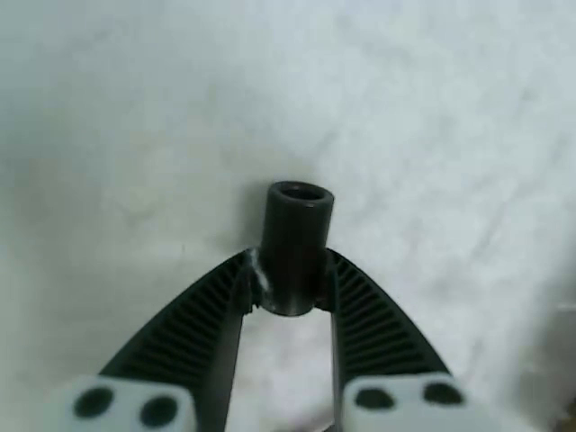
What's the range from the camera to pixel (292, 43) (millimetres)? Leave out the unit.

103

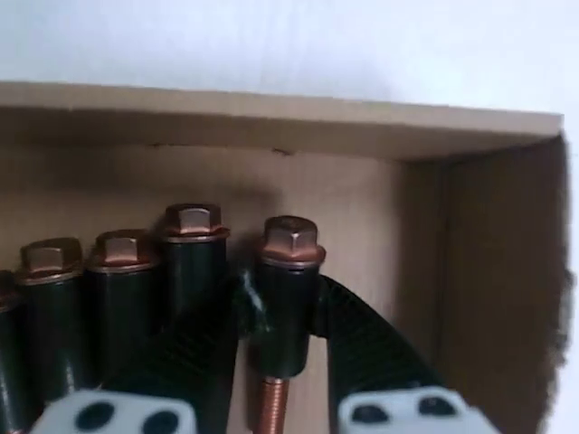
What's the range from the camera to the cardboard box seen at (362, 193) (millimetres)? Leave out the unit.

137

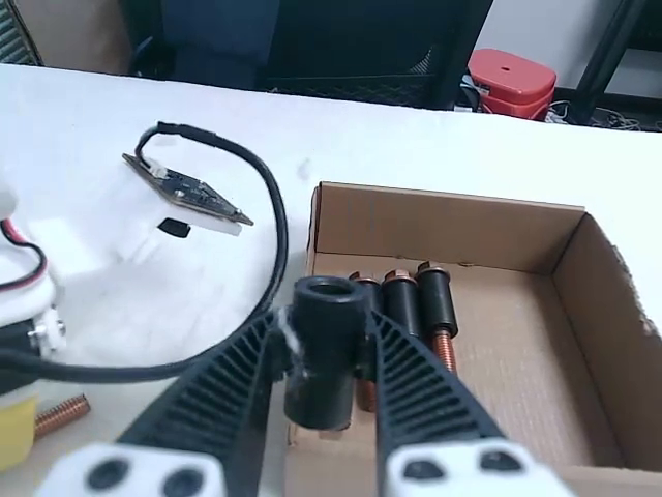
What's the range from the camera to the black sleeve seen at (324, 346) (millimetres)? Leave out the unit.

122

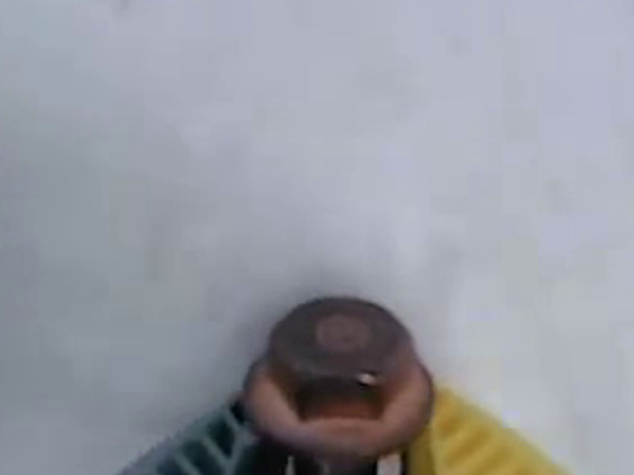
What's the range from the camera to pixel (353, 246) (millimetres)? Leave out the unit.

116

